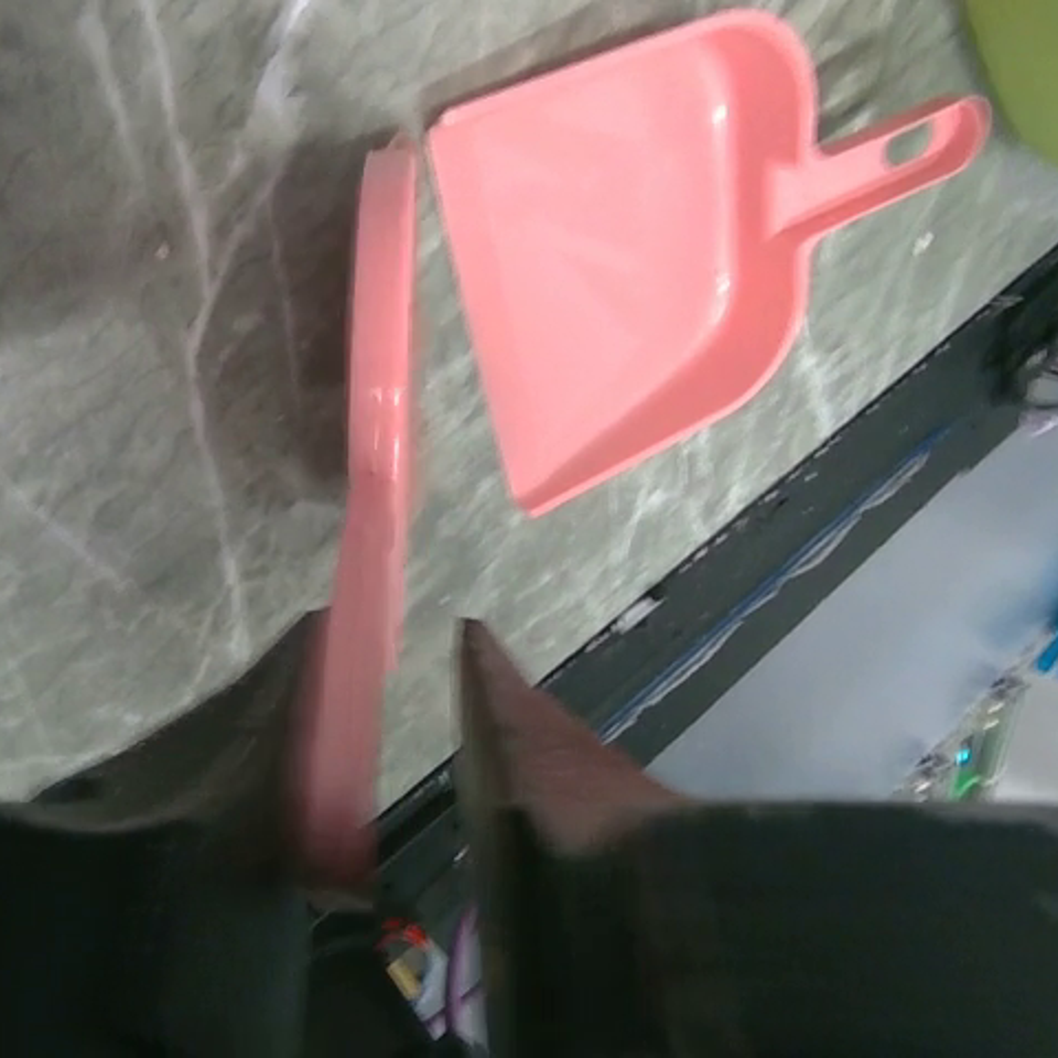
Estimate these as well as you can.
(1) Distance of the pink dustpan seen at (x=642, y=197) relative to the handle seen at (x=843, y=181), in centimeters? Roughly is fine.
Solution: Around 7 cm, point to point.
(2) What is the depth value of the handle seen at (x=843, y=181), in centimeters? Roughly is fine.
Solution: 30 cm, roughly.
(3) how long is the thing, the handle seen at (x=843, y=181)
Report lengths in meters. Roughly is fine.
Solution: I'd put the handle seen at (x=843, y=181) at 0.08 m.
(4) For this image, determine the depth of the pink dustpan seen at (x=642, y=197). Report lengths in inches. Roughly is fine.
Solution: The depth is 12 in.
